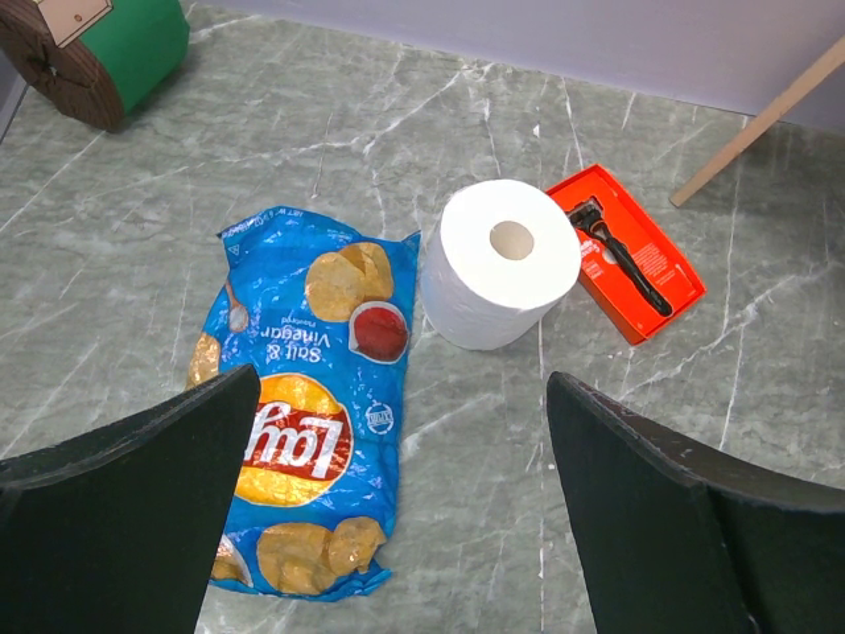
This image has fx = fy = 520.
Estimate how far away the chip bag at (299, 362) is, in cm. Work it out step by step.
Physical size ~ 28.4 cm
Edges: (279, 594), (312, 213)
Size in the image = sqrt((312 - 279)**2 + (594 - 213)**2) = 382 px
Distance from the camera = focal length * physical size / size in the image = 520 * 28.4 / 382 = 38.7 cm
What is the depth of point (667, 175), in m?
0.577
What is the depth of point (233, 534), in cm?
33.6
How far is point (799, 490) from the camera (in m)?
0.066
